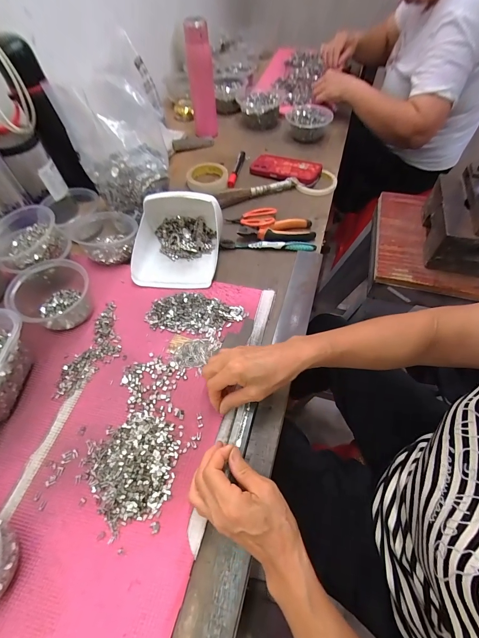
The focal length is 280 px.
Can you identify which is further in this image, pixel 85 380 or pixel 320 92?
pixel 320 92

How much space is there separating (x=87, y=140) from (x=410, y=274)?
67.1 centimetres

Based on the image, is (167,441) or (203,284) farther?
(203,284)

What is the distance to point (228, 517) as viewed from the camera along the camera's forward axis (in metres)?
0.249

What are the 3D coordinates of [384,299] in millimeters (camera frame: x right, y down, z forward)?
(317, -37, 608)

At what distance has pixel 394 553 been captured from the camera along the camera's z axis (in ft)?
1.089

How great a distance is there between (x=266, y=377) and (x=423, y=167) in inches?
43.23

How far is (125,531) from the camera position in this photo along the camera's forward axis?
298 mm

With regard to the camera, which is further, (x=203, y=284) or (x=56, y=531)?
(x=203, y=284)

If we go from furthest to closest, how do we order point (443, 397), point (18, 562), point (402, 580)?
point (443, 397)
point (402, 580)
point (18, 562)

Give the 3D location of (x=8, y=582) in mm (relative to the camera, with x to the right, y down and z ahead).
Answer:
(-230, 266, 264)

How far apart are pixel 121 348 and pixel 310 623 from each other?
395 millimetres

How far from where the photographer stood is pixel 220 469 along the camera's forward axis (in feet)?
0.924

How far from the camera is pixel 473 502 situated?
23.2 cm

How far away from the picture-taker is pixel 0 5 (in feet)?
1.921

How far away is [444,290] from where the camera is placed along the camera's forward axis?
546 millimetres

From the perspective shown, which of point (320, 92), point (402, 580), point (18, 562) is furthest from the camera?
point (320, 92)

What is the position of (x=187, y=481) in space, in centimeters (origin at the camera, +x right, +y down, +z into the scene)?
(-6.3, 20.1, 32.5)

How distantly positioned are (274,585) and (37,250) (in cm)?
55.2

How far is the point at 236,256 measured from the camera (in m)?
0.567

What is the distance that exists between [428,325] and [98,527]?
1.533 feet

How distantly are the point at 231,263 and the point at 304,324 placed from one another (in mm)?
188

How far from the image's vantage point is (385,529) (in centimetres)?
35.7
